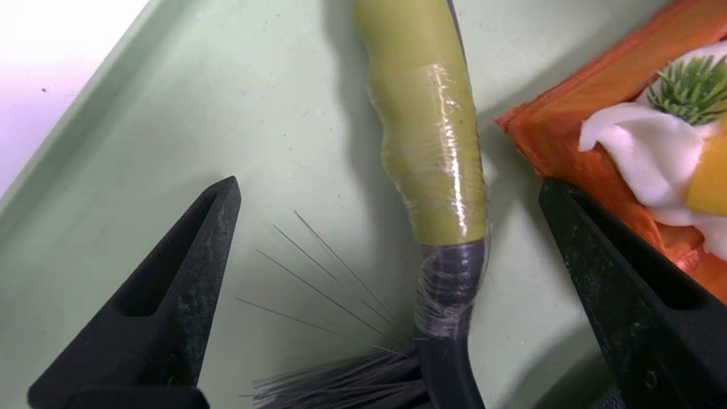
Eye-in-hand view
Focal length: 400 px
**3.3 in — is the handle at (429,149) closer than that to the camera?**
no

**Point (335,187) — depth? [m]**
0.140 m

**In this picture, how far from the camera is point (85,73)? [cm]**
13.6 cm

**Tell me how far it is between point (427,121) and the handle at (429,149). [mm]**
8 mm

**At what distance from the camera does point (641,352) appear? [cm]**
7.7 cm

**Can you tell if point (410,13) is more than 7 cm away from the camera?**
yes

